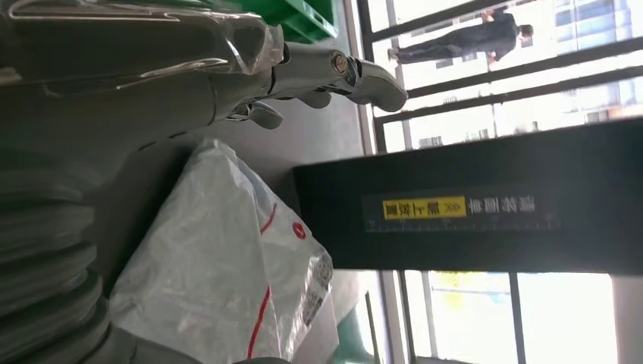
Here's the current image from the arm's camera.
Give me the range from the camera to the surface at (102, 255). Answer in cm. 22.1
